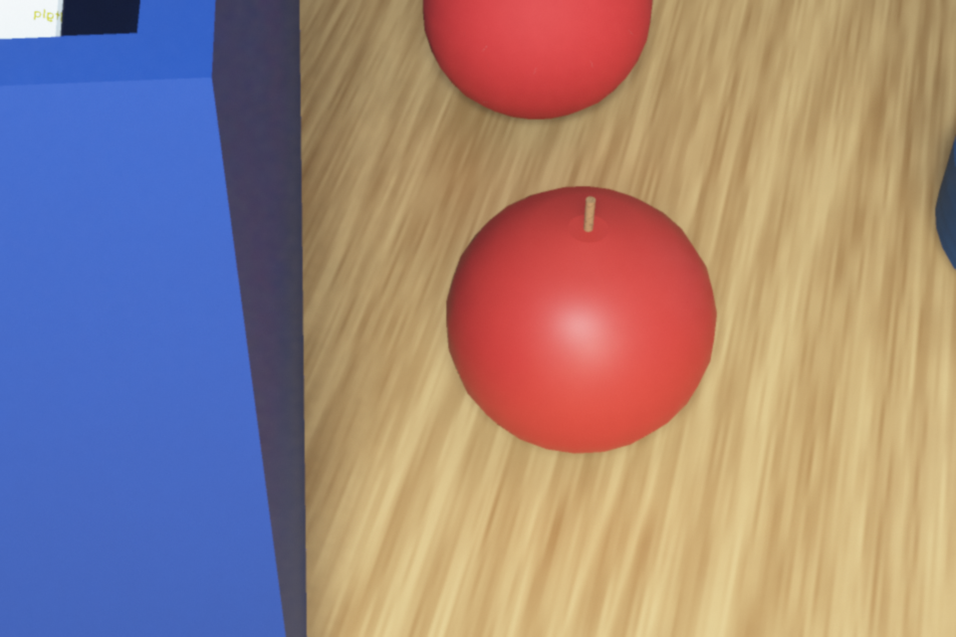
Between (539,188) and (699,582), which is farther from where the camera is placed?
(539,188)

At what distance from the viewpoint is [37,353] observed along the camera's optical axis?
0.264 m

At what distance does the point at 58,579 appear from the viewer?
0.309 metres

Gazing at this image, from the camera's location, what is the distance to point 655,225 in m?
0.433

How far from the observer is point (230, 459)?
28.7cm

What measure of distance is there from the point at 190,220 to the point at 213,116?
0.068 ft

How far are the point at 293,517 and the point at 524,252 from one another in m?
0.095

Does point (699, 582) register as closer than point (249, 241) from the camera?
No

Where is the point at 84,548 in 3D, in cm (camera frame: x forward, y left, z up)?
(30.3, 7.4, -4.3)

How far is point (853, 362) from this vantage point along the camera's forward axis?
48.8cm

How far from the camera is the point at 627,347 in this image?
41.6 cm

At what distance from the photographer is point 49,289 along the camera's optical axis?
0.831 feet

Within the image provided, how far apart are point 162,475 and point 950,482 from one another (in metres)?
0.254

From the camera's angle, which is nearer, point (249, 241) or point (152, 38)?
point (152, 38)

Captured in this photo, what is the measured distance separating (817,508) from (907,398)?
0.052 metres

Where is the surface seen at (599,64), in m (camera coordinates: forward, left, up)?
(0.527, -0.040, 0.083)

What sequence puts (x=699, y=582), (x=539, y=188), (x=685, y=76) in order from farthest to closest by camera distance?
(x=685, y=76)
(x=539, y=188)
(x=699, y=582)

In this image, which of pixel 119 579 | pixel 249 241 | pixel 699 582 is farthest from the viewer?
pixel 699 582

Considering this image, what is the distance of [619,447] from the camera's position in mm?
447

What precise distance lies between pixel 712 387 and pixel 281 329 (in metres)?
0.159

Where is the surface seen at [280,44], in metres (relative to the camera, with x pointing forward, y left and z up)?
(0.437, 0.053, 0.074)

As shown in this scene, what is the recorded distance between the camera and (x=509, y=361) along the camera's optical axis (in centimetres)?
42.1
